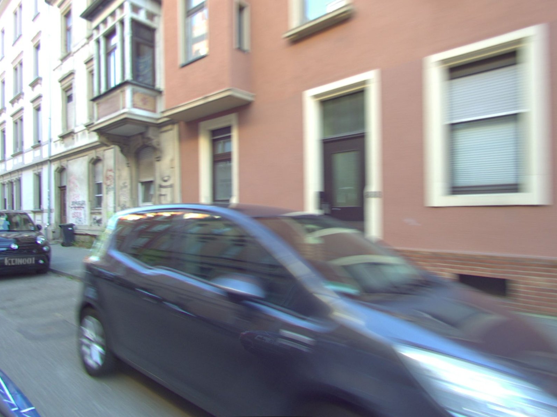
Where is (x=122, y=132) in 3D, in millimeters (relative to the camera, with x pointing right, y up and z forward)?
(-4825, 2277, 10665)

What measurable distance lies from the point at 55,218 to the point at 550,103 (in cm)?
1825

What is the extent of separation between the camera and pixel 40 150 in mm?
17598

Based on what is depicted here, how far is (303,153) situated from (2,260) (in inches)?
279

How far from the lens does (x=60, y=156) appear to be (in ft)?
50.0

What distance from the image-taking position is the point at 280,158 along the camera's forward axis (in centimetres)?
722

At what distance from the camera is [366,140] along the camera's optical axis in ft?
20.2

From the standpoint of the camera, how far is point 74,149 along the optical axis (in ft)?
46.3

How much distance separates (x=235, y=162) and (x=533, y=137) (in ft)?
18.4

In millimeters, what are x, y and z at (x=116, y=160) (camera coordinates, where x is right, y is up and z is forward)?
(-5578, 1614, 11918)

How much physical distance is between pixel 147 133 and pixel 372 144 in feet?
21.9

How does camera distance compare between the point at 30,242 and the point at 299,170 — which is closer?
the point at 299,170

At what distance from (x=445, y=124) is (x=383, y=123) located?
0.97 metres

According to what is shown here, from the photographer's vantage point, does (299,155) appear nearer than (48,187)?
Yes

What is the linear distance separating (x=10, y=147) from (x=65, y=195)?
33.6ft

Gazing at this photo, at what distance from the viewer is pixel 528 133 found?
4555mm

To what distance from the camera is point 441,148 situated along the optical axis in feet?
17.2

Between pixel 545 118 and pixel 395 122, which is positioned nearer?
pixel 545 118

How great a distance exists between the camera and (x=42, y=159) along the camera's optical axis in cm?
1742

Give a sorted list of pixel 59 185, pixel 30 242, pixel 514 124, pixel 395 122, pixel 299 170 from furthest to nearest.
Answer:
pixel 59 185 → pixel 30 242 → pixel 299 170 → pixel 395 122 → pixel 514 124

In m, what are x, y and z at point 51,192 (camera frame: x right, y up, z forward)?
(-10.95, 0.77, 16.63)

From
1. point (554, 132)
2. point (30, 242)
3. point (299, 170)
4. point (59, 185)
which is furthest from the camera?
point (59, 185)

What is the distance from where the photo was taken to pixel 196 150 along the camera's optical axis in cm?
913
